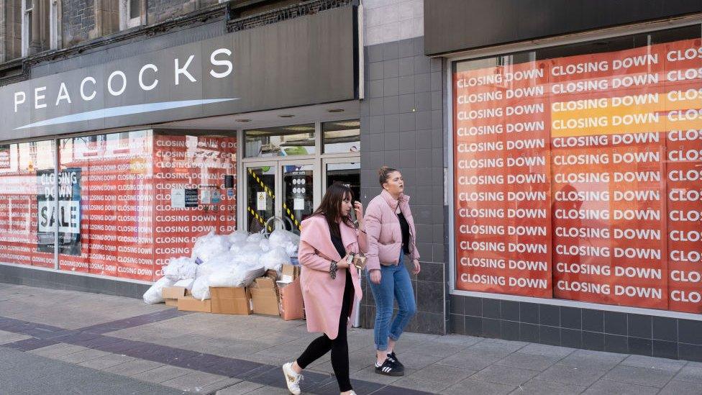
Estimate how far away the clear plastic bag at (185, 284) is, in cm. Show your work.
Endpoints: (174, 284), (193, 284)
True span ≈ 28.7 cm
Apparent span = 193 − 174 = 19 px
Focal length ≈ 610 px
Depth = focal length × true span ÷ apparent span = 610 × 28.7 ÷ 19 = 921.4 cm
